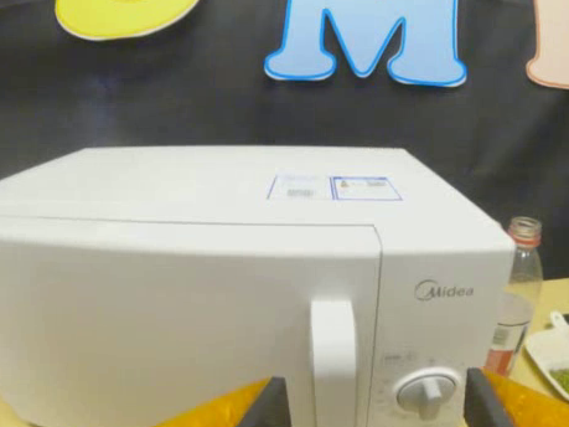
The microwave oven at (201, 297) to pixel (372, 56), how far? 61.1 centimeters
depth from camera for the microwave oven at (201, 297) 21.0 centimeters
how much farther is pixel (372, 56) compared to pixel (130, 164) 27.2 centimeters
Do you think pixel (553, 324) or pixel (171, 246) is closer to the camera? Pixel (171, 246)
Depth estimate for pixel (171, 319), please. 21.7 centimeters
